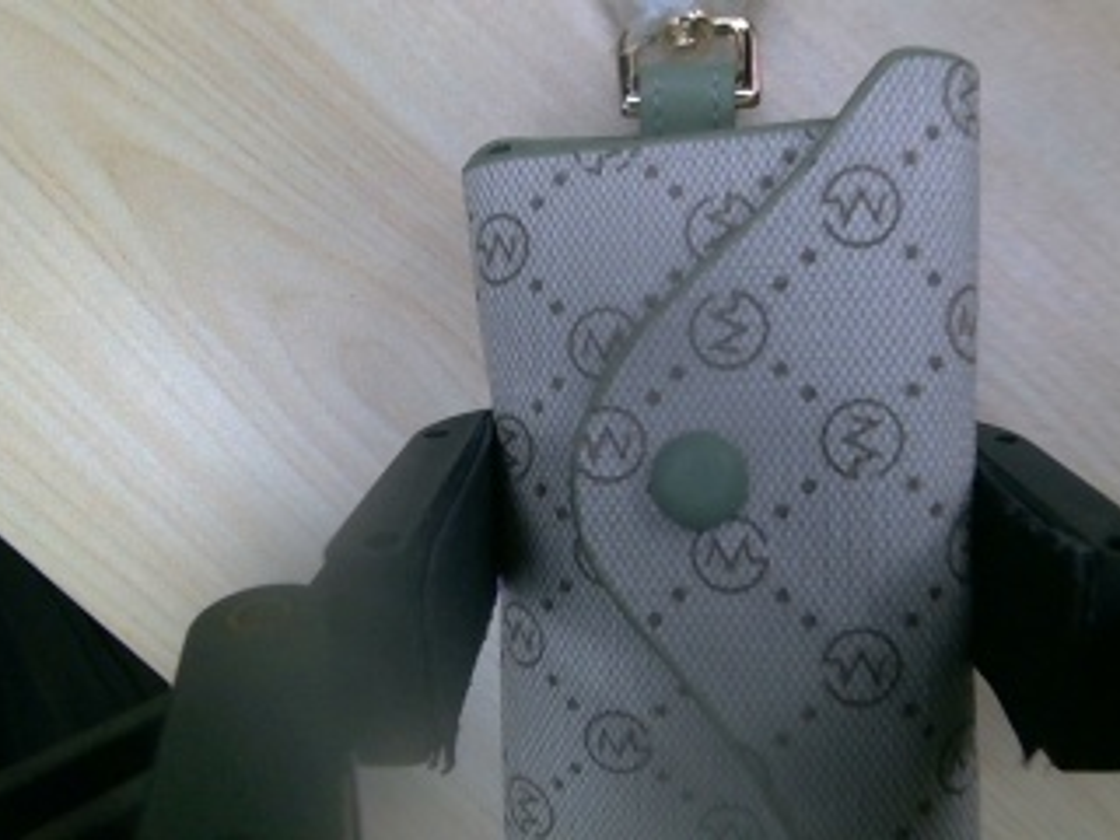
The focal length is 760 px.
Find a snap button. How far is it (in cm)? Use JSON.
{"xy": [694, 481], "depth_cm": 7.9}
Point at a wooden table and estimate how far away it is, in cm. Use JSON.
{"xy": [166, 264], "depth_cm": 12.9}
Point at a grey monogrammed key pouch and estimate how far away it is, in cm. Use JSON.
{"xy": [743, 509], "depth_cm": 8.0}
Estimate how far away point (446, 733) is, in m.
0.074
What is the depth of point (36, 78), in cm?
12.6
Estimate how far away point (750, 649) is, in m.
0.082
